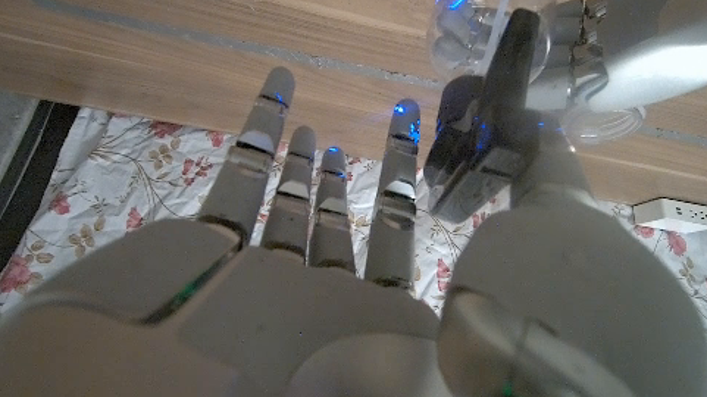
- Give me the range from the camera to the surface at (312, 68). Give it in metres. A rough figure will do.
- Approx. 0.44 metres
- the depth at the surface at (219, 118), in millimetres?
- Approx. 603 millimetres
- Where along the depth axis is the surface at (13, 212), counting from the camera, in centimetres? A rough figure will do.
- Approx. 61 centimetres
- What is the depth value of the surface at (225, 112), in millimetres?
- Approx. 581 millimetres
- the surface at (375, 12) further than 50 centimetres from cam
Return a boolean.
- False
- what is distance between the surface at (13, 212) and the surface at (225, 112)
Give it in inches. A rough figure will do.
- Approx. 16 inches
